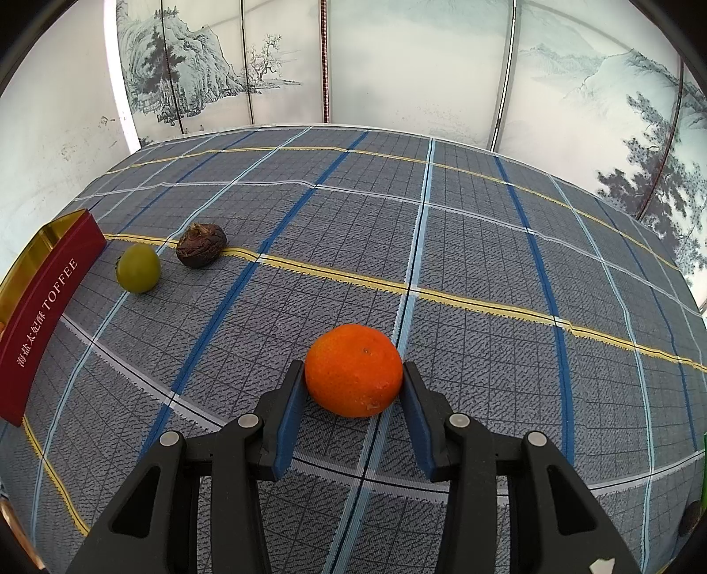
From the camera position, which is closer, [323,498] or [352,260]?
[323,498]

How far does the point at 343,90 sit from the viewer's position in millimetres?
608

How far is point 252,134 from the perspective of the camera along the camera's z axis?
39.2cm

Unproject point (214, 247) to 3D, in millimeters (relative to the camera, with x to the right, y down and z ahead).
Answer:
(-95, -36, 170)

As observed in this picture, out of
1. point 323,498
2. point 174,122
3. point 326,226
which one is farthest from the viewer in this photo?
point 174,122

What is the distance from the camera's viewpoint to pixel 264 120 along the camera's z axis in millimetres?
880

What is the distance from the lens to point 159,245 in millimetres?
196

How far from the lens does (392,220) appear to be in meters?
0.209

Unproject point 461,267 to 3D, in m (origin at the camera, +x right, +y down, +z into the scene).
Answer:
(0.076, -0.022, 0.175)

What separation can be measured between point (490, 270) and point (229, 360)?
177 mm

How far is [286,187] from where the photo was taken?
245mm

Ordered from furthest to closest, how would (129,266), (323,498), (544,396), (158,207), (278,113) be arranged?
(278,113), (158,207), (129,266), (544,396), (323,498)

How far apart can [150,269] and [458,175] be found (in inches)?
12.40

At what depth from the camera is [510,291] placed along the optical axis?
16.2cm

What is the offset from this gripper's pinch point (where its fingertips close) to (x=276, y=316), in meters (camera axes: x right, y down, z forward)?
(-0.043, -0.027, 0.020)

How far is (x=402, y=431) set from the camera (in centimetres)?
11.0

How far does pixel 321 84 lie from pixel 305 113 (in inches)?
5.39

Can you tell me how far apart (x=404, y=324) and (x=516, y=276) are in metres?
0.099

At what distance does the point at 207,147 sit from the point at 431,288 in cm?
45.5

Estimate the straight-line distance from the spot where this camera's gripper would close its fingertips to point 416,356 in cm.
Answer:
3.3

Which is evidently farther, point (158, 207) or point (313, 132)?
point (313, 132)

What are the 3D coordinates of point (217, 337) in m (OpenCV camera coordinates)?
(-0.075, 0.021, 0.139)

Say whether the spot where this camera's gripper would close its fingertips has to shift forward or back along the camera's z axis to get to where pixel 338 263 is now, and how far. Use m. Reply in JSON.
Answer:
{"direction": "forward", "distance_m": 0.047}

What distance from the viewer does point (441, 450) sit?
0.066 meters

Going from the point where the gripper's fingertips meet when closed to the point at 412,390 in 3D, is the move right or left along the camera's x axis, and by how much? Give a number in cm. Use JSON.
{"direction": "right", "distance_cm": 2.1}

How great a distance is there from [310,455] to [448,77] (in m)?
0.797
